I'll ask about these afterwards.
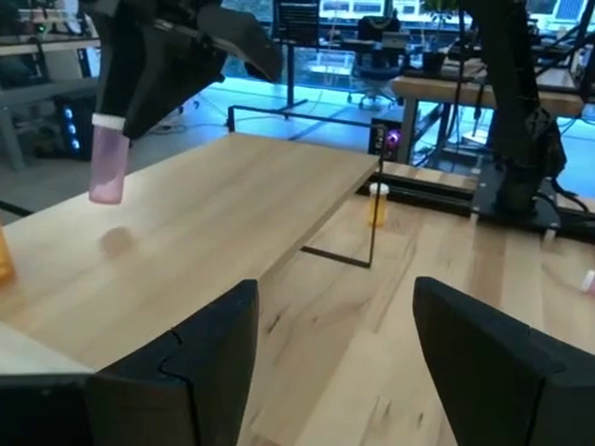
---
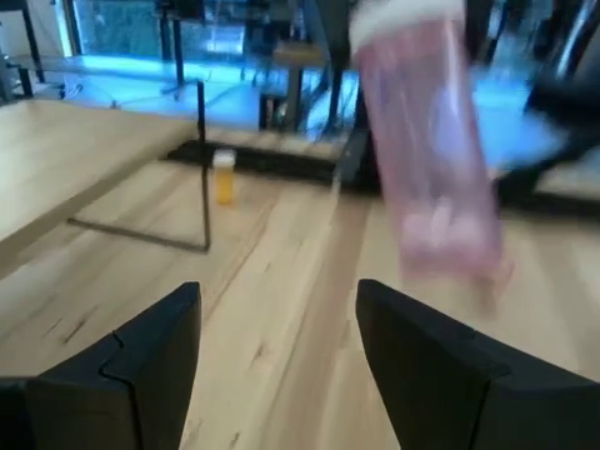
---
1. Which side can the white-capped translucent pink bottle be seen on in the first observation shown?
left
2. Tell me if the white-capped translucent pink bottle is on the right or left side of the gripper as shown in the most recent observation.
right
